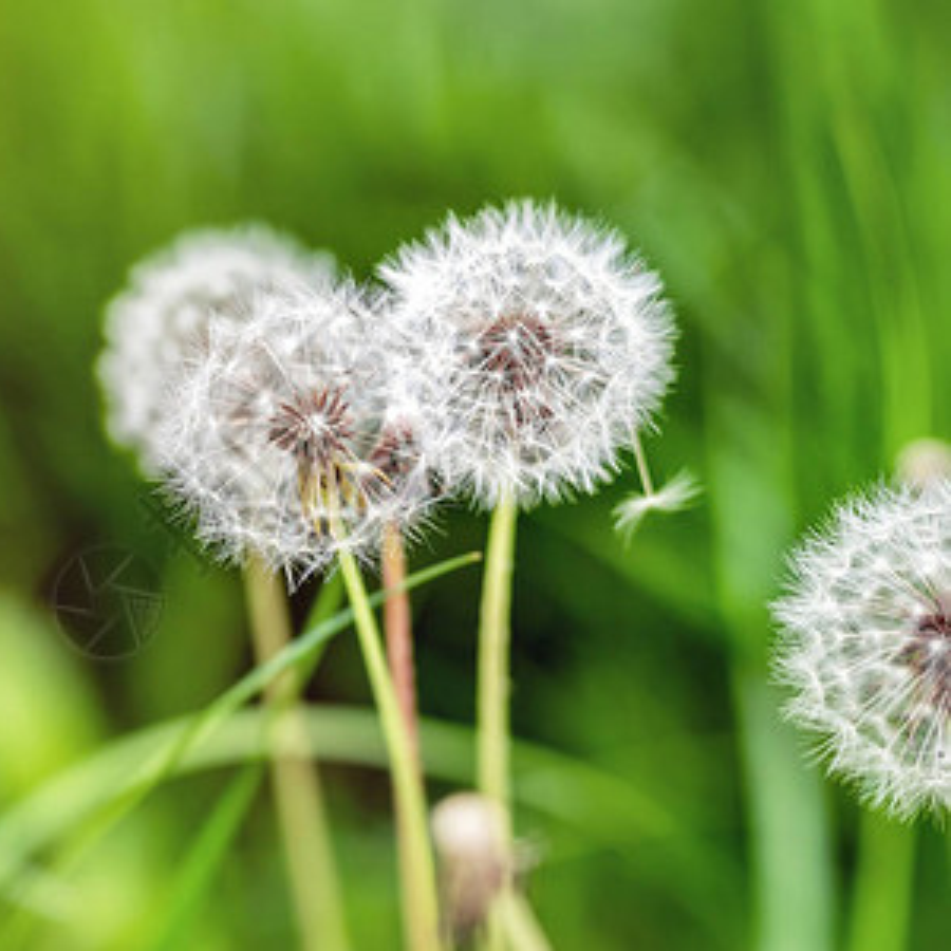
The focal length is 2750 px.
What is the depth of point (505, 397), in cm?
39.3
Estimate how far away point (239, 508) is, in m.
0.408
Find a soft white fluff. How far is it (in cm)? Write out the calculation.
Position in the image: (296, 432)
Edges: (274, 565), (318, 290)
Span in the image = sqrt((318 - 274)**2 + (565 - 290)**2) = 278 px
Real span ~ 4.1 cm
Depth = focal length * real span / span in the image = 2750 * 4.1 / 278 = 40.6 cm
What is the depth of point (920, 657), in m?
0.400
